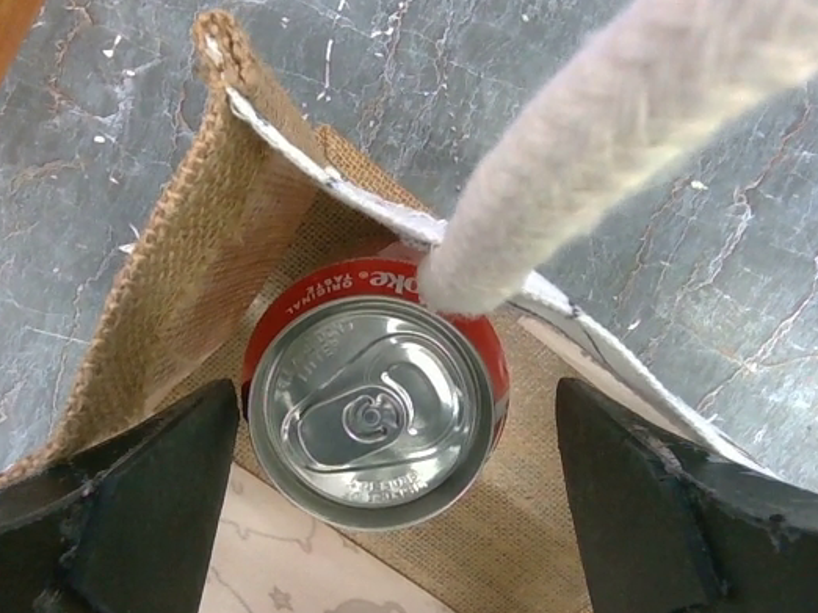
how far from the red Coca-Cola can are the gripper tips right now
[cm] No need to be exact. Format: JSON
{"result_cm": 2}
